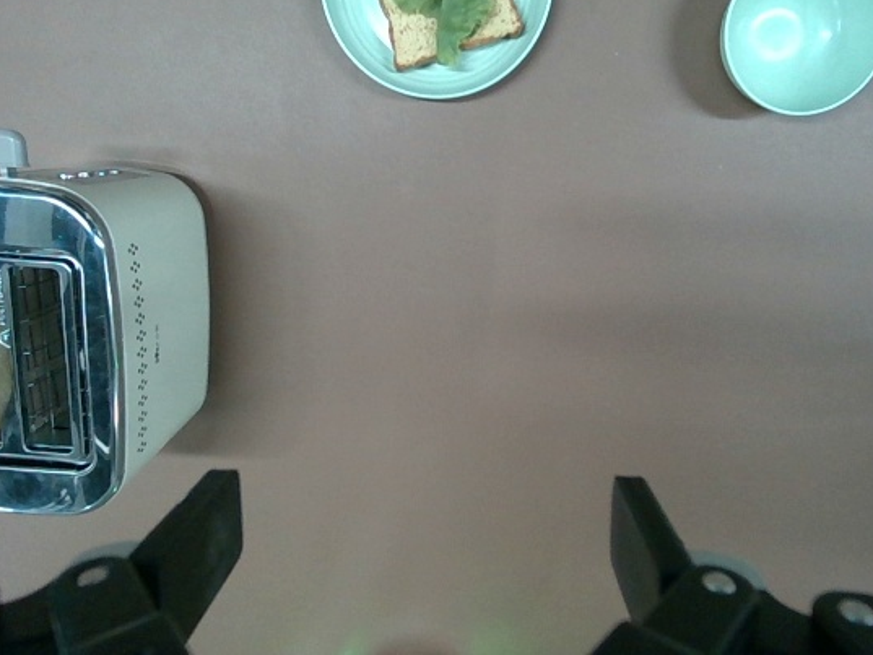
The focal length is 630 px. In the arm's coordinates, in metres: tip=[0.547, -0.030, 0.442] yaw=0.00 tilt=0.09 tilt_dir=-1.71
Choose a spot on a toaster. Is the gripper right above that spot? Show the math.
Toaster: pixel (88, 260)
Spot straight below the gripper: (461, 256)
Gap right in the image ~ -0.252 m
Gap up in the image ~ 0.027 m
Image right, in the arm's axes = (cos(yaw), sin(yaw)) = (cos(0.00), sin(0.00)) = (1.000, 0.000)
Image up, in the arm's axes = (-sin(yaw), cos(yaw)) = (0.000, 1.000)
Move = gap right * image right + gap up * image up = -0.252 * (1.000, 0.000) + 0.027 * (0.000, 1.000) = (-0.252, 0.027) m
Goal = tip + move = (0.547, -0.030) + (-0.252, 0.027) = (0.295, -0.003) m
Length of the move = sqrt((-0.252)**2 + 0.027**2) = 0.253 m
Lined up (within 0.02 m)? 0.253 >= 0.02, so no
